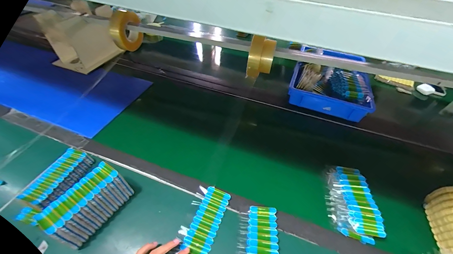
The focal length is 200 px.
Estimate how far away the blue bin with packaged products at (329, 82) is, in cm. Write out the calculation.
Opposite edges: (289, 83), (375, 107)
Physical span ≈ 38.1 cm
Span in pixels = √((375 - 289)² + (107 - 83)²) = 89 px
Depth = focal length · physical span / span in pixels = 200 · 38.1 / 89 = 85.6 cm
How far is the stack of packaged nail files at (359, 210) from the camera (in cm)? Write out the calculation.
Opposite edges: (337, 166), (373, 245)
Physical span ≈ 22.2 cm
Span in pixels = √((373 - 337)² + (245 - 166)²) = 87 px
Depth = focal length · physical span / span in pixels = 200 · 22.2 / 87 = 51.0 cm
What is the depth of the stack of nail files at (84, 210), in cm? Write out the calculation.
Opposite edges: (51, 236), (117, 171)
Physical span ≈ 20.8 cm
Span in pixels = √((117 - 51)² + (236 - 171)²) = 93 px
Depth = focal length · physical span / span in pixels = 200 · 20.8 / 93 = 44.7 cm
